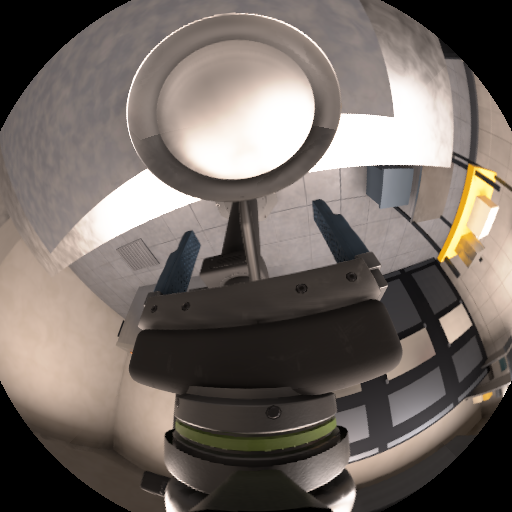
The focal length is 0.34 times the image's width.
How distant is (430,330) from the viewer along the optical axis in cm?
112.9

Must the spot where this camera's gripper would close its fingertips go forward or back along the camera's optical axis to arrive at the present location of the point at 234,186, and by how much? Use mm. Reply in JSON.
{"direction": "forward", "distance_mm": 102}

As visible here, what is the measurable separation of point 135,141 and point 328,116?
0.875 feet

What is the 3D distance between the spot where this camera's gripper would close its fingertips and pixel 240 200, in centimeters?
9.3

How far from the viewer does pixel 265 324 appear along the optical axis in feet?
0.186

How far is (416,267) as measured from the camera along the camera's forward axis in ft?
5.771

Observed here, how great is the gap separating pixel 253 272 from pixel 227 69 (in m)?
0.340

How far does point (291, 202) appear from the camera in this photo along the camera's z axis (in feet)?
4.165

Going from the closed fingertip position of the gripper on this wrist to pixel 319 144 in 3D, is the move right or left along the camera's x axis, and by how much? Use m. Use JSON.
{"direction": "right", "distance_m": 0.091}

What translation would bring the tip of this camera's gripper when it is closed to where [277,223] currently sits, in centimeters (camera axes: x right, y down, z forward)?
(18.2, -24.0, 124.8)

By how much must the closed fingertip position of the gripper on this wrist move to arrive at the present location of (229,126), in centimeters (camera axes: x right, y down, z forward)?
(-3.7, -16.8, 5.6)

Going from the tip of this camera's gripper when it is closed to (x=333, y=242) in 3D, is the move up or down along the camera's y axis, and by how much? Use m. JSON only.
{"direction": "down", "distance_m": 0.021}

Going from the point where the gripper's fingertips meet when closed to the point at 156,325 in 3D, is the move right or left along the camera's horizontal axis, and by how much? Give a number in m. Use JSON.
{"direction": "left", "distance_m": 0.042}

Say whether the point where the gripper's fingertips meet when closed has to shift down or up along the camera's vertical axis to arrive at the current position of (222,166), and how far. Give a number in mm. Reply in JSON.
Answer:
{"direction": "up", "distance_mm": 118}

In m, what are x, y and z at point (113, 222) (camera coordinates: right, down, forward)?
(-0.347, -0.082, 0.312)

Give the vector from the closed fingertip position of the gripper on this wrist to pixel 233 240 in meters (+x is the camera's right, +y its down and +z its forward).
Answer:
(-0.086, -0.033, 0.529)

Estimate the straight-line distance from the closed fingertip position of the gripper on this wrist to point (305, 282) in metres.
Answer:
0.099

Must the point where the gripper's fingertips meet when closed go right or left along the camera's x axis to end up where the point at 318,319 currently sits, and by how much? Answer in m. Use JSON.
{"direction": "right", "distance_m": 0.024}

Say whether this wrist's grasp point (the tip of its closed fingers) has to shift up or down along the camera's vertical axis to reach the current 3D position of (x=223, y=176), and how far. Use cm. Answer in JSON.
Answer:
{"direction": "up", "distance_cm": 10.5}

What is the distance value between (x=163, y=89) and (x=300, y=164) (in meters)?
0.254
